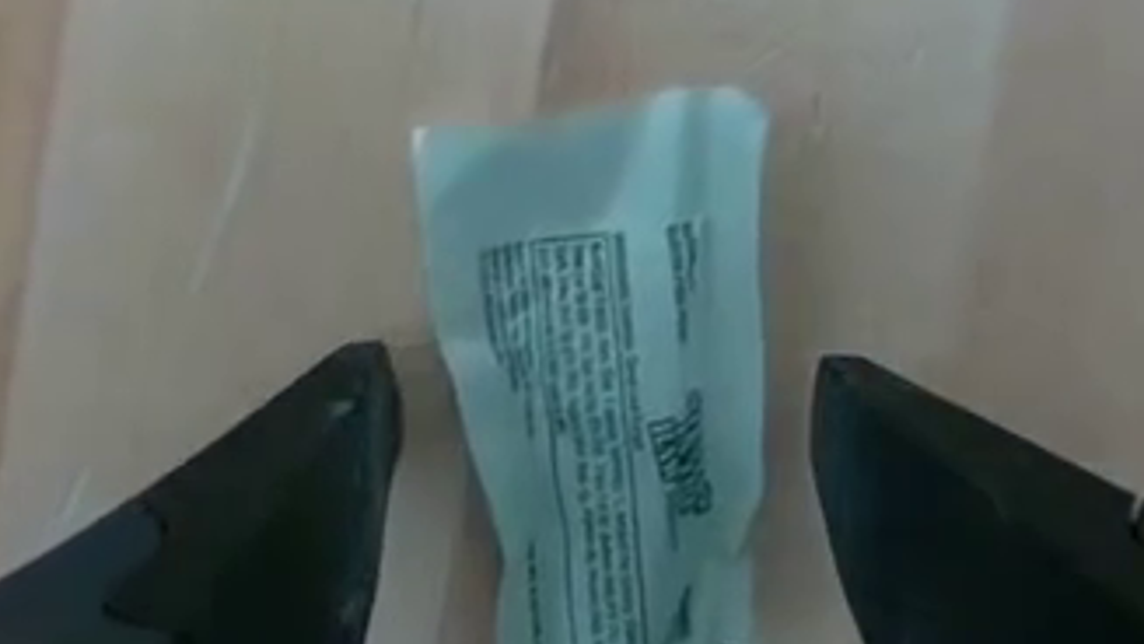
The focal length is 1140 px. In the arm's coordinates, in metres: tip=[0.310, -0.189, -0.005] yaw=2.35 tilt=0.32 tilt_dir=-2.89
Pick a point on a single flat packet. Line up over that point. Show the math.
Single flat packet: at (613, 407)
Going straight down, the gripper lands at: (604, 403)
Offset right in the picture ≈ -0.004 m
Offset up in the picture ≈ 0.004 m
Picture right, in the arm's axes = (cos(yaw), sin(yaw)) = (cos(2.35), sin(2.35)) = (-0.703, 0.711)
Picture up, in the arm's axes = (-sin(yaw), cos(yaw)) = (-0.711, -0.703)
Move = offset right * picture right + offset up * picture up = -0.004 * (-0.703, 0.711) + 0.004 * (-0.711, -0.703) = (0.000, -0.006) m
Goal = tip + move = (0.310, -0.189) + (0.000, -0.006) = (0.310, -0.195) m
Length of the move = sqrt(0.000^2 + (-0.006)^2) = 0.006 m
Lined up to begin with (within 0.02 m)? 0.006 < 0.02, so yes
